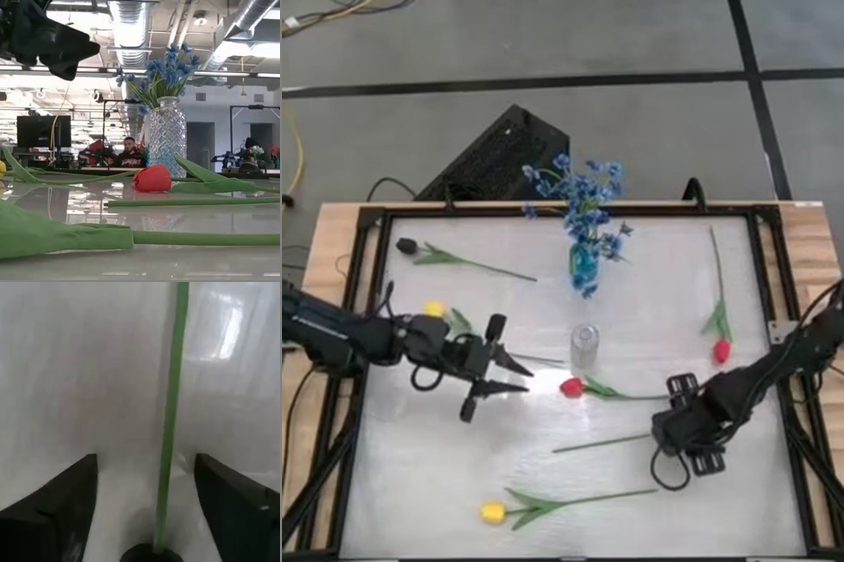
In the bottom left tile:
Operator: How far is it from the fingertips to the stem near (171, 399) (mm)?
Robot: 32 mm.
